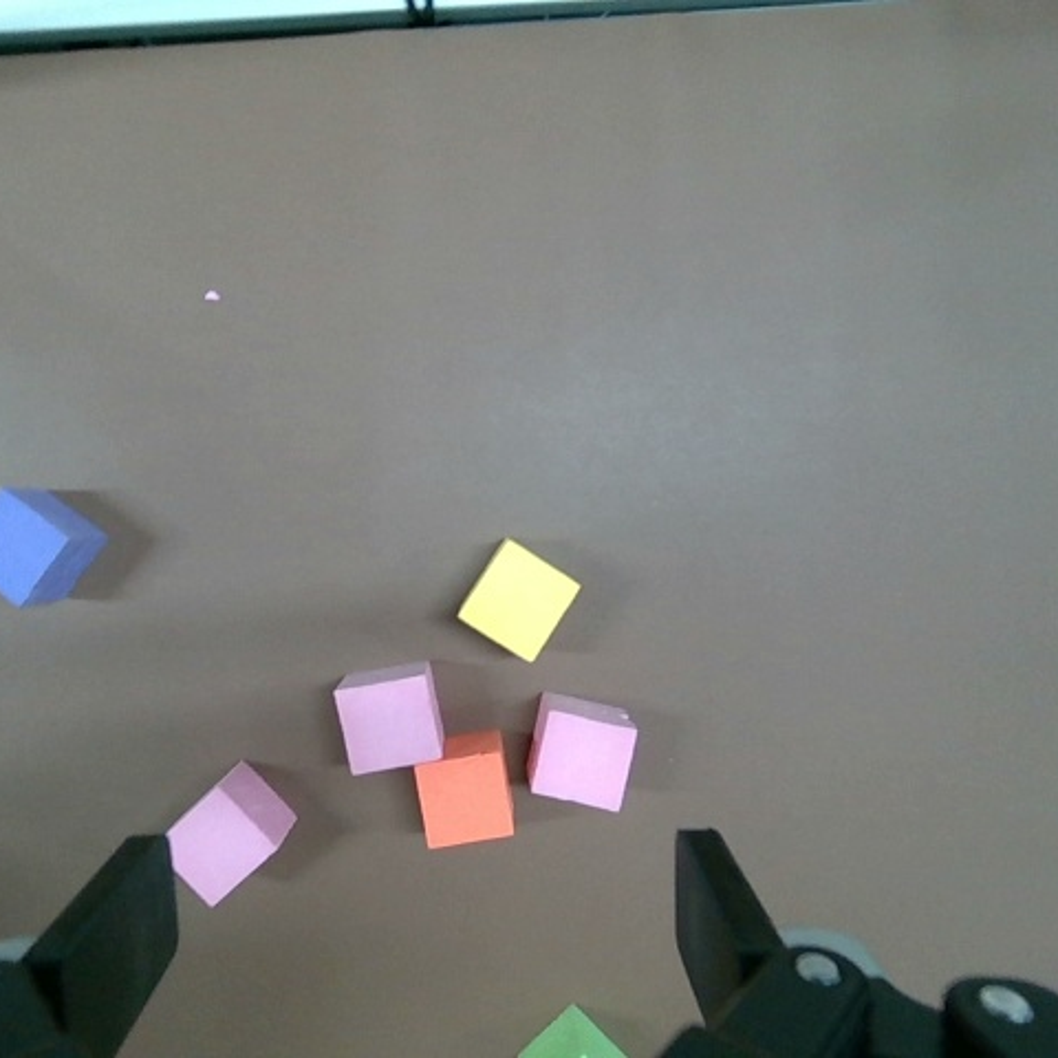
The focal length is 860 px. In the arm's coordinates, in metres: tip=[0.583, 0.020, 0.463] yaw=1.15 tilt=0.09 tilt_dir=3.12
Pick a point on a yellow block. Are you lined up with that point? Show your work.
Yellow block: at (519, 596)
Going straight down, the gripper lands at: (483, 602)
Offset right in the picture ~ 0.023 m
Offset up in the picture ~ 0.004 m
Picture right, in the arm's axes = (cos(yaw), sin(yaw)) = (cos(1.15), sin(1.15)) = (0.408, 0.913)
Picture up, in the arm's axes = (-sin(yaw), cos(yaw)) = (-0.913, 0.408)
Move = offset right * picture right + offset up * picture up = 0.023 * (0.408, 0.913) + 0.004 * (-0.913, 0.408) = (0.006, 0.023) m
New position = tip + move = (0.583, 0.020) + (0.006, 0.023) = (0.589, 0.043) m
Length of the move = sqrt(0.006**2 + 0.023**2) = 0.024 m
Lined up (within 0.02 m)? 0.024 >= 0.02, so no
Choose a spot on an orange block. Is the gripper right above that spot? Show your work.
Orange block: at (466, 794)
Going straight down, the gripper lands at: (483, 602)
Offset right in the picture ~ -0.014 m
Offset up in the picture ~ -0.131 m
Picture right, in the arm's axes = (cos(yaw), sin(yaw)) = (cos(1.15), sin(1.15)) = (0.408, 0.913)
Picture up, in the arm's axes = (-sin(yaw), cos(yaw)) = (-0.913, 0.408)
Move = offset right * picture right + offset up * picture up = -0.014 * (0.408, 0.913) + (-0.131) * (-0.913, 0.408) = (0.114, -0.066) m
New position = tip + move = (0.583, 0.020) + (0.114, -0.066) = (0.697, -0.046) m
Length of the move = sqrt(0.114**2 + (-0.066)**2) = 0.132 m
Lined up (within 0.02 m)? 0.132 >= 0.02, so no
